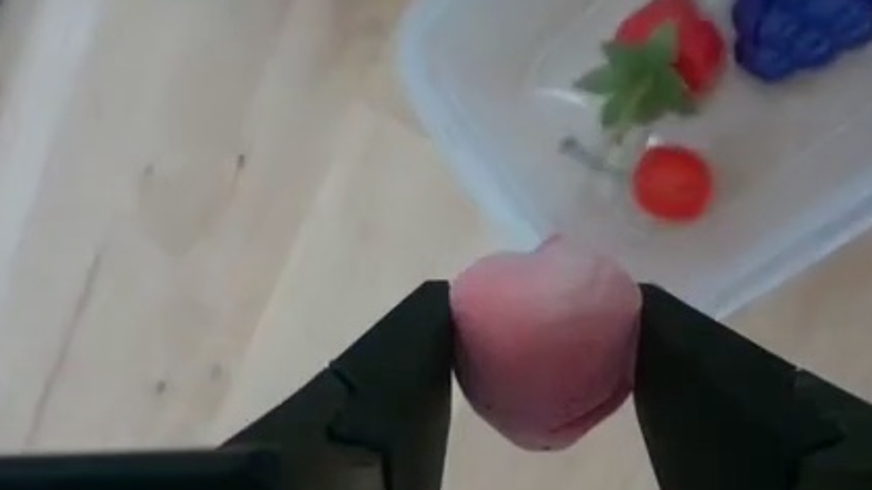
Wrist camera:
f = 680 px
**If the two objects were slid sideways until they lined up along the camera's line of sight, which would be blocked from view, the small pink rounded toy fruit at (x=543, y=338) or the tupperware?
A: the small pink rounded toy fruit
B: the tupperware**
B

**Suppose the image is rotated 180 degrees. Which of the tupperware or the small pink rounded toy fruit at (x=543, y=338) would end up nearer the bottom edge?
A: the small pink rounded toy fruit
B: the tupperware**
B

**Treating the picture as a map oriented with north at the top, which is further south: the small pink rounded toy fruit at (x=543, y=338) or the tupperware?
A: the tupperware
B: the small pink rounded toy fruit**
B

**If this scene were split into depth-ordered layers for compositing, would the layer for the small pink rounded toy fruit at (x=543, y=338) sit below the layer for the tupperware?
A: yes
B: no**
B

